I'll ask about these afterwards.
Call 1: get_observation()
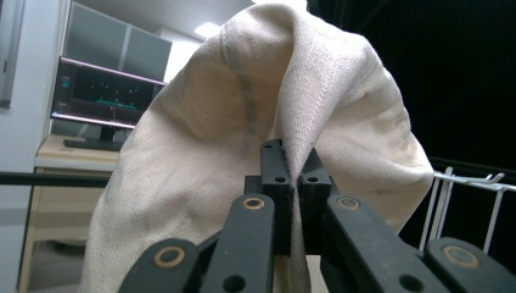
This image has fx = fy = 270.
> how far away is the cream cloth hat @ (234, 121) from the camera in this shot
Approximately 6.3 in
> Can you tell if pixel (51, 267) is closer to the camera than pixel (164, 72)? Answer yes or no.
Yes
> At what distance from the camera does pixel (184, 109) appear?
Approximately 6.2 in
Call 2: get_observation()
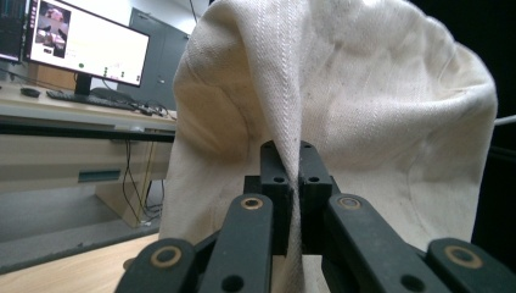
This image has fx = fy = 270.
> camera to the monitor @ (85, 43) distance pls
Approximately 60.5 in
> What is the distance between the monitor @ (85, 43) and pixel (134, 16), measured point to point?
Approximately 99.6 in
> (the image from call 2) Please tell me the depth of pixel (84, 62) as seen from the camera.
Approximately 61.3 in
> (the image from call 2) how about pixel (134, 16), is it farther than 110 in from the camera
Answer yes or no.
Yes
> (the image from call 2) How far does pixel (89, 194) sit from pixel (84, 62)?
Approximately 39.7 in
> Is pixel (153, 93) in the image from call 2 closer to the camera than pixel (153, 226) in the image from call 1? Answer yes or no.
No
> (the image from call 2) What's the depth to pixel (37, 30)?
Approximately 53.4 in
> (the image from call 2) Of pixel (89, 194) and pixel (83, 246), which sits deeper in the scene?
Pixel (89, 194)
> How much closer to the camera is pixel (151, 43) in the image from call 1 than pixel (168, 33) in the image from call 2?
75.1 in
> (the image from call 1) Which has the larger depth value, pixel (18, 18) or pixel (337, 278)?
Pixel (18, 18)
